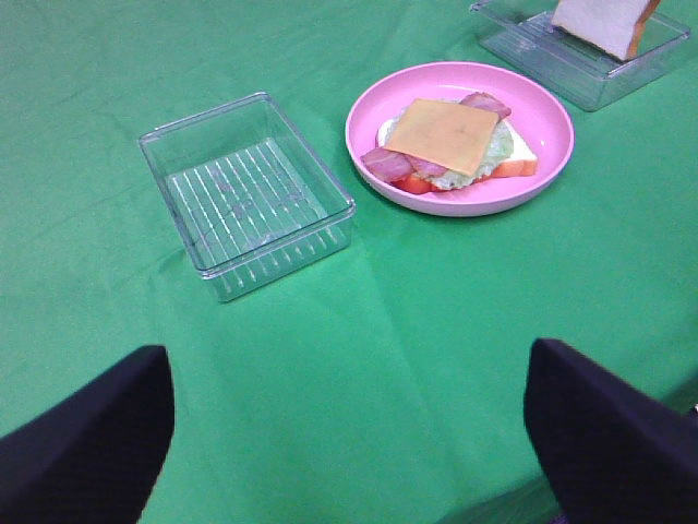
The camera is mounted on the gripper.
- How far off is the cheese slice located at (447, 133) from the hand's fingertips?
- From the end effector fingertips to the cheese slice located at (447, 133) it is 41.1 centimeters.
